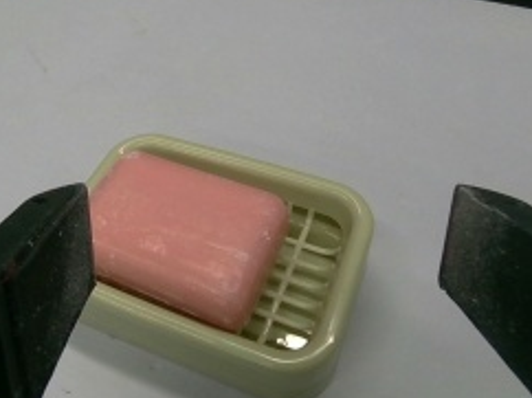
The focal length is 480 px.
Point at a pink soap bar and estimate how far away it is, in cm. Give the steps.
Location: (187, 225)
Opposite edges: (153, 301), (205, 172)
Size in the image = √((205 − 153)² + (301 − 172)²) = 139 px
Actual size ≈ 5.3 cm
Depth = focal length × actual size ÷ size in the image = 480 × 5.3 ÷ 139 = 18.3 cm
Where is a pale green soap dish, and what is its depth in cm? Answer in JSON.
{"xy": [275, 359], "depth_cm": 15.7}
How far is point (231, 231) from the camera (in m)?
0.174
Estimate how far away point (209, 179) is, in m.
0.189
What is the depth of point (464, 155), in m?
0.248
